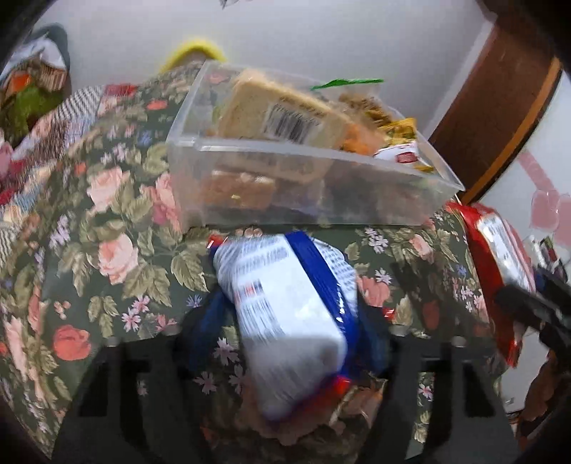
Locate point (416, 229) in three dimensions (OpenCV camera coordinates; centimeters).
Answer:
(14.2, -0.1, 21.0)

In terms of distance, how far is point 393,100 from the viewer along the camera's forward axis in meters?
1.43

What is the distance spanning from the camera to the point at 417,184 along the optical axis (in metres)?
0.15

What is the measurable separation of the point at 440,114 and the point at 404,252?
2.26 meters

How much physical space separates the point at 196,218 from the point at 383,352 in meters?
0.13

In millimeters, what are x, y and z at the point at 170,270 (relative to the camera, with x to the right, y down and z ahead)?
(-76, 26, 128)

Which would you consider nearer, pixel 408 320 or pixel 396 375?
pixel 396 375

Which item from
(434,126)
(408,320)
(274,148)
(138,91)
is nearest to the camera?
(274,148)

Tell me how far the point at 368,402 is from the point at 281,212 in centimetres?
14.1

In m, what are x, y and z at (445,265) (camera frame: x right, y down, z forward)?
(0.169, 0.037, 0.187)

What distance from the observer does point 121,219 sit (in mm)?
131

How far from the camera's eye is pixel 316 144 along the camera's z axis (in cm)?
12.6

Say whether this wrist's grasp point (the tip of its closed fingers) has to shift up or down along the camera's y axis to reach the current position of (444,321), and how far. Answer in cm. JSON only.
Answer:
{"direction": "down", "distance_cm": 4.8}

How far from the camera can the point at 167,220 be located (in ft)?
0.48

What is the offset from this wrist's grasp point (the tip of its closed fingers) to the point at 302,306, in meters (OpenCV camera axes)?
(0.006, -0.006, -0.052)

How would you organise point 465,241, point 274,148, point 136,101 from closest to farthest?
point 274,148 → point 465,241 → point 136,101

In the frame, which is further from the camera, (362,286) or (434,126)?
(434,126)

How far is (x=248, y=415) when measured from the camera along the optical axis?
0.08 m

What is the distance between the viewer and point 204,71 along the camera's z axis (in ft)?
0.46

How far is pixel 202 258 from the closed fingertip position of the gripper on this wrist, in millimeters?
58

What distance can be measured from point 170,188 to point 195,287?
0.289 ft

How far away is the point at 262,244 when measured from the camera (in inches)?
3.96

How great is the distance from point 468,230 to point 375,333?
0.30 m

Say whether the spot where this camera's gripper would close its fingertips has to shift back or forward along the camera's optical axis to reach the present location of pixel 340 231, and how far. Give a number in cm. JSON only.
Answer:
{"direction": "forward", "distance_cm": 4.4}

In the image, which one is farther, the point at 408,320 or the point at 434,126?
the point at 434,126

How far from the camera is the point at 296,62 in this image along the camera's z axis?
1083 mm

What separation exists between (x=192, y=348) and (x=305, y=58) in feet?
4.96
